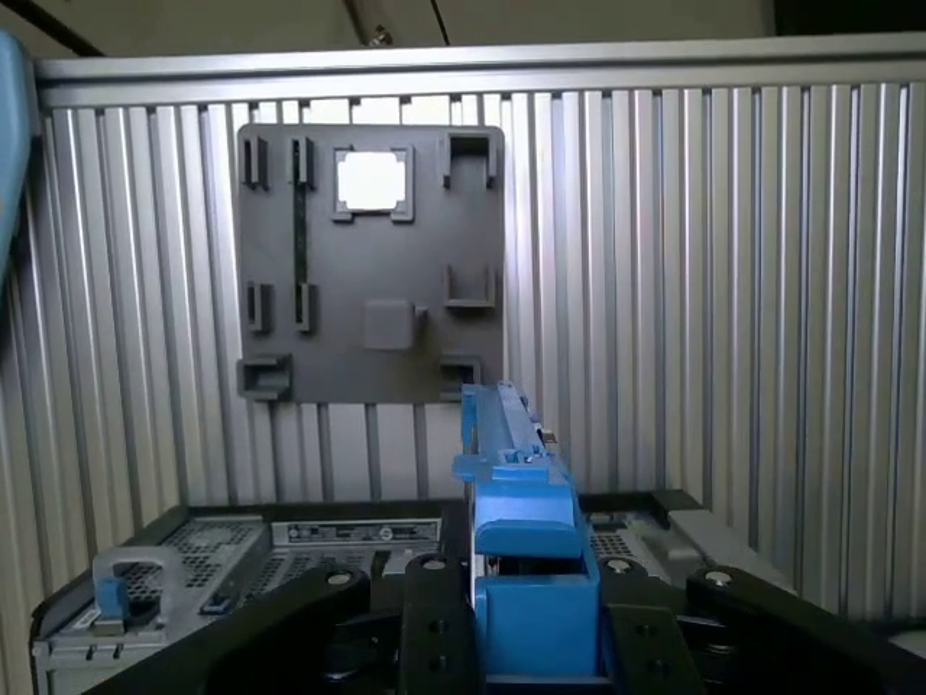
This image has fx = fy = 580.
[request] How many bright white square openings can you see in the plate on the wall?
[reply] There is one bright white square opening in the plate.
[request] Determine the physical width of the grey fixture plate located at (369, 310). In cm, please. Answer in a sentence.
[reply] It's about 20.6cm across.
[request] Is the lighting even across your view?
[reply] No, there are bright and dark areas
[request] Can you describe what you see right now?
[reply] My black gripper is holding a blue plastic part above an open metal computer-like chassis, with a grey plate mounted on a ribbed metal wall behind it.
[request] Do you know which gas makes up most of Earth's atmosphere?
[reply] Nitrogen
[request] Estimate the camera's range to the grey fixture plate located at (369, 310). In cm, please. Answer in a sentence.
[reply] I'd say 31.7cm.
